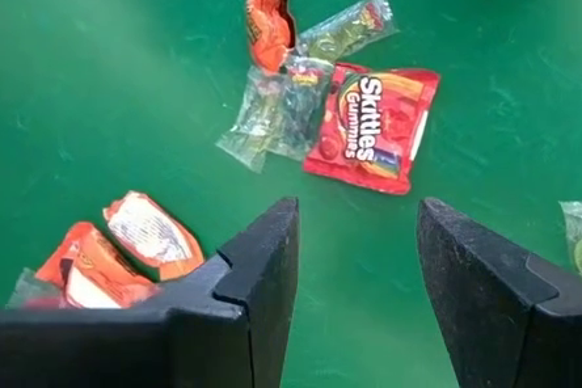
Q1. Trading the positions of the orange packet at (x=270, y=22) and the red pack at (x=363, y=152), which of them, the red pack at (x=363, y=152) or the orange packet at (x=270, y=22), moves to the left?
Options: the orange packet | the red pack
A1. the red pack

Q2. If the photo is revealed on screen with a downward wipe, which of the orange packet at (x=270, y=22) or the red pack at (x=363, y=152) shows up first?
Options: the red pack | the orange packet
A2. the orange packet

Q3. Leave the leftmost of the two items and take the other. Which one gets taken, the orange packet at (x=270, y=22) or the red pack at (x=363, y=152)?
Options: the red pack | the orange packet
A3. the red pack

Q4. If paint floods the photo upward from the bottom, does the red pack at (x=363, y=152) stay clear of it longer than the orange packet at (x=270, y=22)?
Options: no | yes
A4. no

